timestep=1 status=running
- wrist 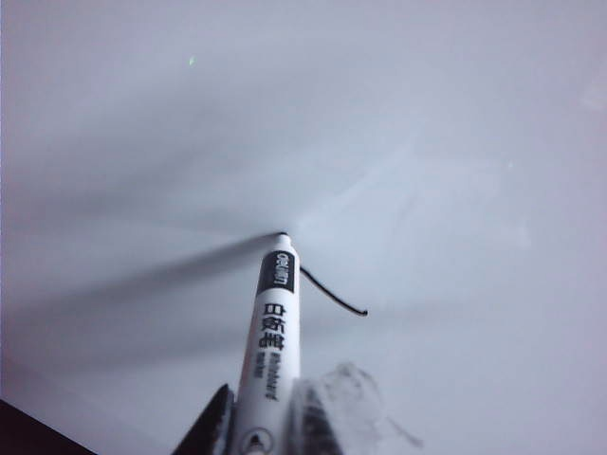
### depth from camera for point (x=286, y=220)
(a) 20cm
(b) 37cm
a

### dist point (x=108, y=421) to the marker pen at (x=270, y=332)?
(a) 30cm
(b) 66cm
a

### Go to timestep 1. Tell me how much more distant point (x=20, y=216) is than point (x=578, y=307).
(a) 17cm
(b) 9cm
b

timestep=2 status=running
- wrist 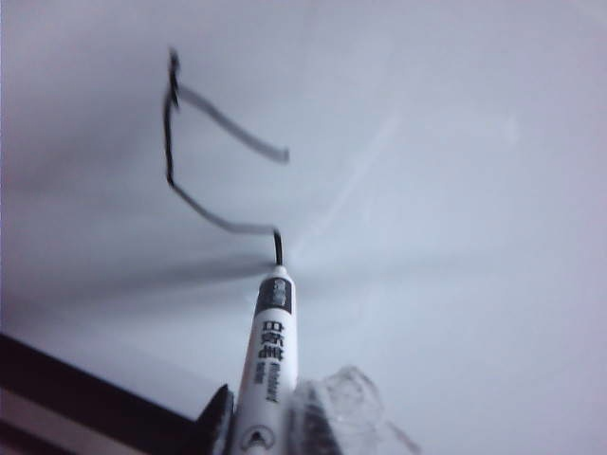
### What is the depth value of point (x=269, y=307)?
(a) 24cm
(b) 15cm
b

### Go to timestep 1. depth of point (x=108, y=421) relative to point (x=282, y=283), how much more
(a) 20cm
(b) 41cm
a

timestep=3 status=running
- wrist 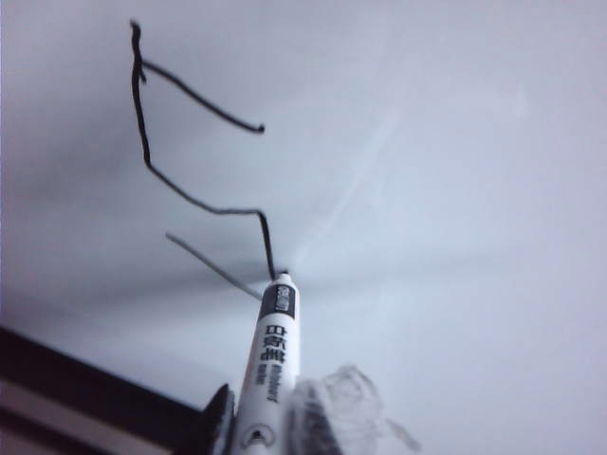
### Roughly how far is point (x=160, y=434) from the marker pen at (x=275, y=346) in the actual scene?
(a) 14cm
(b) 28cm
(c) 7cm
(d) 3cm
b

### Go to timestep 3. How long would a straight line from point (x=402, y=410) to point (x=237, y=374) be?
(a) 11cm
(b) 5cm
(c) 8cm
a

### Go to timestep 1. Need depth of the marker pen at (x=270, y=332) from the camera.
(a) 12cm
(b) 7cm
a

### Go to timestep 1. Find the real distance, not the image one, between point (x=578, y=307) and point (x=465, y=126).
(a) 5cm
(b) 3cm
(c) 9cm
c

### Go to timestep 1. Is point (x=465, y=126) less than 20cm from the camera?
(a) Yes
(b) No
a

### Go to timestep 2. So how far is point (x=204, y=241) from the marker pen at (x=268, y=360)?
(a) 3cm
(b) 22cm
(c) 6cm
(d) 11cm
d

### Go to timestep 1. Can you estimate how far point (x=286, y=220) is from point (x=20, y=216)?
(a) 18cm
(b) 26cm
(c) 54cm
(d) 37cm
a

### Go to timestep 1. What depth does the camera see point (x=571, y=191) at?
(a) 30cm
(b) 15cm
b

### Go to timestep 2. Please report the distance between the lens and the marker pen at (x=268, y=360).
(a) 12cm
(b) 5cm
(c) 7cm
a

